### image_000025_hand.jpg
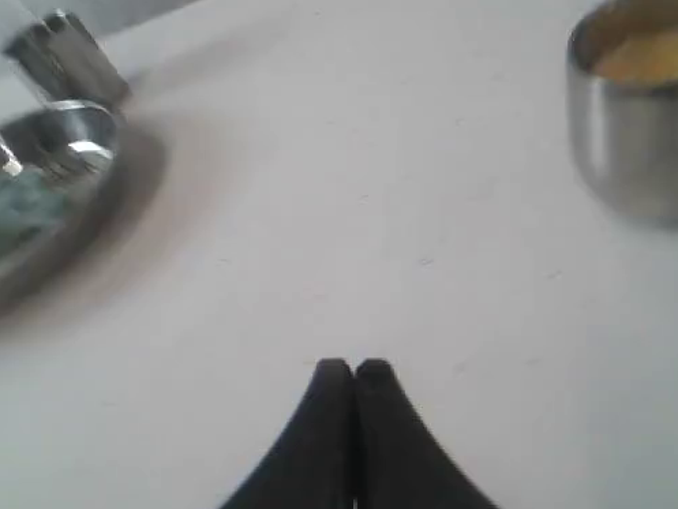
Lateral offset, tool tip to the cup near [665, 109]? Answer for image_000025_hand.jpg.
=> 112 mm to the right
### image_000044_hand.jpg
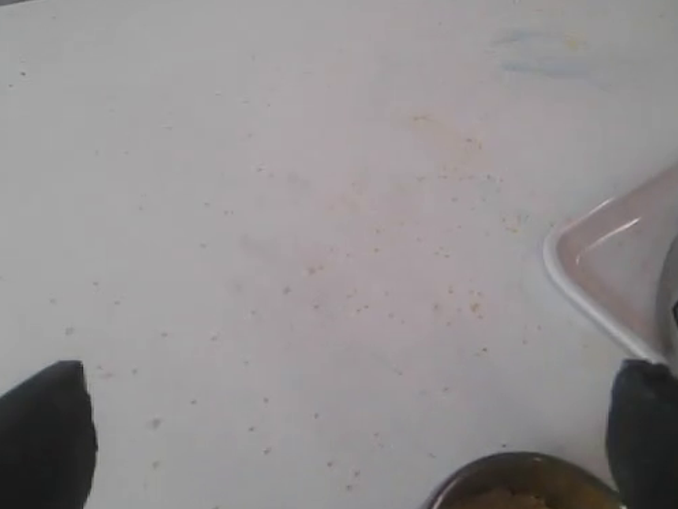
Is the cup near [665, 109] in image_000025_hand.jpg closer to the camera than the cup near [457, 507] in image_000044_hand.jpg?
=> No
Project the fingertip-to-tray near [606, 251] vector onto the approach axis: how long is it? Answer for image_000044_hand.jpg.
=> 217 mm
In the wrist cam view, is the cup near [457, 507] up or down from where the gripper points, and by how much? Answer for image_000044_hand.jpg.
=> 67 mm down
